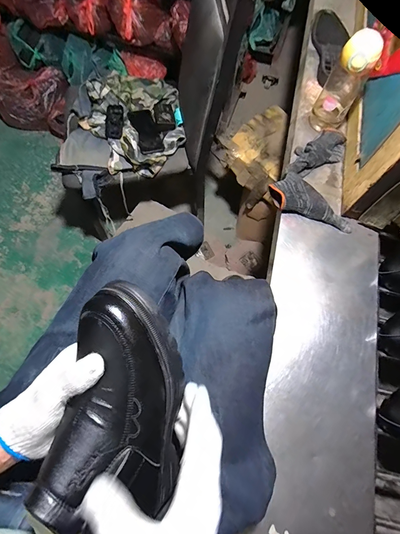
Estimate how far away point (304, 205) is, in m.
0.592
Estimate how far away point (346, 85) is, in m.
0.583
